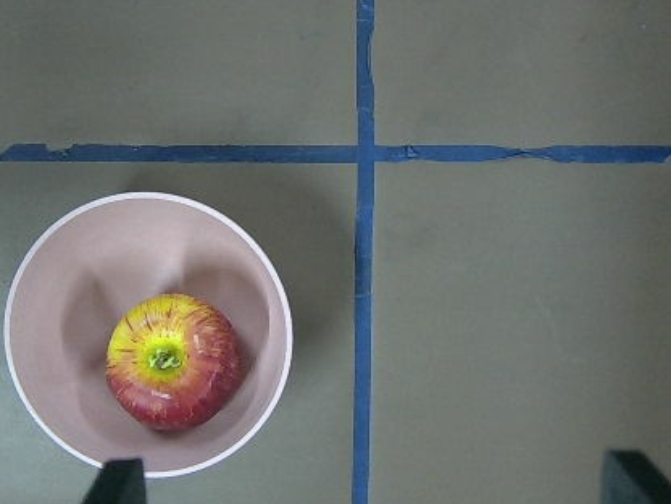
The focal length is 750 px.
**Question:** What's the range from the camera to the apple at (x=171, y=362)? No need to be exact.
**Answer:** 390 millimeters.

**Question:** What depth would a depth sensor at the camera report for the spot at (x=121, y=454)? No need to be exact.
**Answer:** Estimated at 407 millimeters.

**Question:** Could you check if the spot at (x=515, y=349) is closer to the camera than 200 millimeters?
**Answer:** No

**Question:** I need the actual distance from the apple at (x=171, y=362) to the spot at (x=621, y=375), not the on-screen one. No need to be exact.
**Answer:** That's roughly 265 millimeters.

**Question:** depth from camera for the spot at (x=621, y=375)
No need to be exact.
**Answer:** Depth: 457 millimeters.

